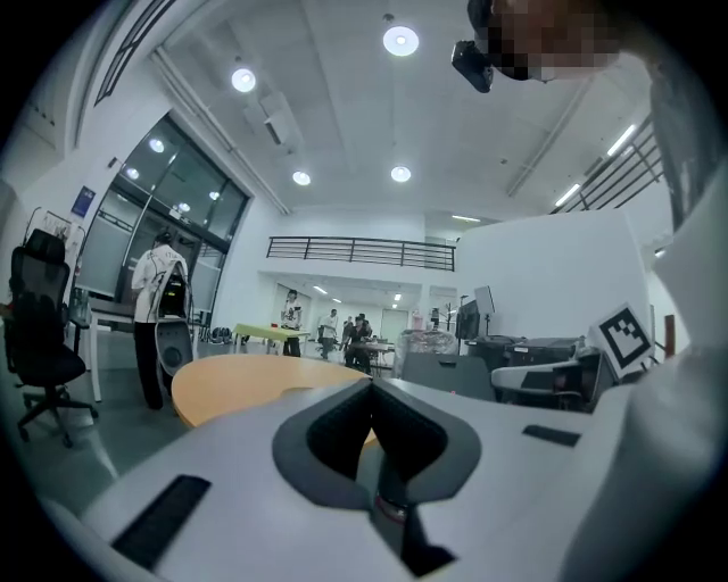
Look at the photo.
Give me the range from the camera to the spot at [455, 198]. 4.8 m.
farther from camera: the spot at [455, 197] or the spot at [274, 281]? The spot at [274, 281].
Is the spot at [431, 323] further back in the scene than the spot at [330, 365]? Yes.
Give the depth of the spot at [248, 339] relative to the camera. 4.1 m.
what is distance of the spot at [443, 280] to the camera 4.4 m.
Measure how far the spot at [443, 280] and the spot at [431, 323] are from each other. 3.1 m.
